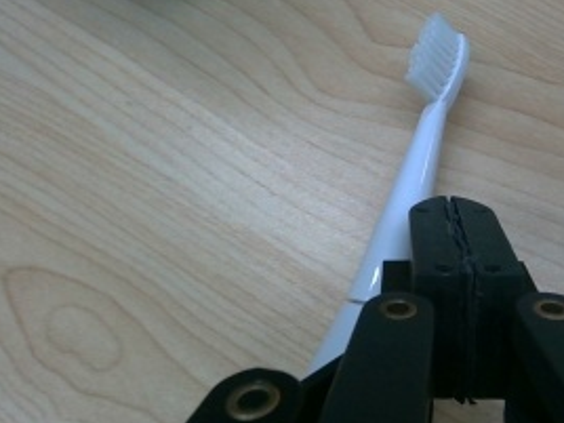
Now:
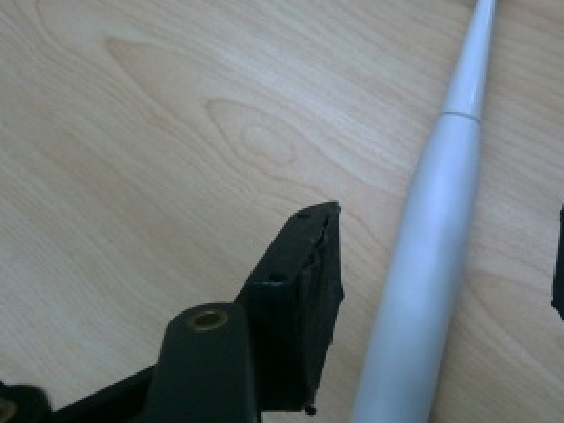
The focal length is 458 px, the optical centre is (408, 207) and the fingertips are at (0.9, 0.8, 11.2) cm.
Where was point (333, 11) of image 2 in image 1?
[200, 135]
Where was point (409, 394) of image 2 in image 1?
out of view
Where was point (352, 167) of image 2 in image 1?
[207, 373]
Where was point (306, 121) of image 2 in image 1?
[145, 297]
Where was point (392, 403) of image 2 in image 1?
out of view
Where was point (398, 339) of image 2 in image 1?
out of view
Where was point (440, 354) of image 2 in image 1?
out of view
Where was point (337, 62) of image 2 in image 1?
[197, 205]
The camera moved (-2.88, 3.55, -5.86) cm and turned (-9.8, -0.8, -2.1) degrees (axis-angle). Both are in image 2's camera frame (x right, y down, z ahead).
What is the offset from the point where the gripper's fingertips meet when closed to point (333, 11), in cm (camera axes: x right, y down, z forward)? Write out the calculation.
Match in image 1: (200, 135)
Lens distortion: small
With the camera's turn undone = (200, 135) rotated by (9.8, 0.8, 2.1) degrees = (203, 45)
Shift in x = 203 - 333 = -130 px
Pixels from centre = 203 - 408 = -205 px
Depth = (focal length × move right - pixels from centre × move ahead) / shift = (458 × (-2.88) - (-205) × (-5.86)) / (-130) = (-1319.04 - 1201.3) / (-130) = -2520.34 / (-130) = 19.4 cm
Right of the camera = (x - centre x) × depth / focal length = (333 - 408) × 19.4 / 458 = -3.2 cm
Down from the camera = (y - centre y) × depth / focal length = (11 - 207) × 19.4 / 458 = -8.3 cm
Offset = (right, down, depth) - fingertips = (-3.2, -8.3, 19.4) - (0.9, 0.8, 11.2) = (-4.1, -9.1, 8.2) cm
Would closing now pinch that exact spot? no
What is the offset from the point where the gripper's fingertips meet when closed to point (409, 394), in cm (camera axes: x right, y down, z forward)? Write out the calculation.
Match in image 1: out of view, so can't triangulate
Estimated depth ≈ 14.8 cm
Right of the camera = (x - centre x) × depth / focal length = (409 - 408) × 14.8 / 458 = 0.0 cm
Down from the camera = (y - centre y) × depth / focal length = (394 - 207) × 14.8 / 458 = 6.0 cm
Offset = (right, down, depth) - fingertips = (0.0, 6.0, 14.8) - (0.9, 0.8, 11.2) = (-0.9, 5.2, 3.6) cm
Would closing now pinch that exact spot? no
